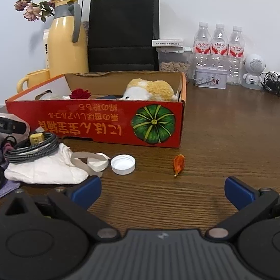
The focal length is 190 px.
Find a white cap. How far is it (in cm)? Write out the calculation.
Position in the image: (122, 164)
Opposite edges: (110, 165), (135, 164)
Apparent span = √((135 - 110)² + (165 - 164)²) = 25 px
True span ≈ 3.0 cm
Distance from the camera = focal length × true span / apparent span = 190 × 3.0 / 25 = 22.8 cm
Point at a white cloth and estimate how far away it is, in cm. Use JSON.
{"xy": [44, 170], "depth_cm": 18.4}
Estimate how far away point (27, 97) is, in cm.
31.7
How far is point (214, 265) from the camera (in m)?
0.041
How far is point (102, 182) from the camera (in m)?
0.205
